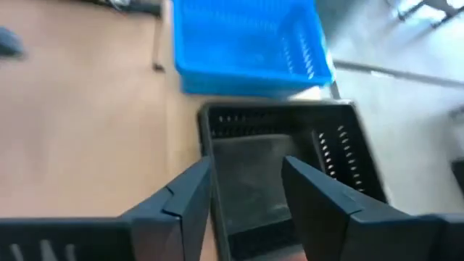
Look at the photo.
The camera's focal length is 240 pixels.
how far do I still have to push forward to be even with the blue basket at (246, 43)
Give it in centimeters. Approximately 44.5 centimeters.
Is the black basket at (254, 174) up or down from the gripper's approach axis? Down.
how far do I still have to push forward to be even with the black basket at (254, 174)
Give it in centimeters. Approximately 26.0 centimeters.
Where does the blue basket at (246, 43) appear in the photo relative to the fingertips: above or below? Above.
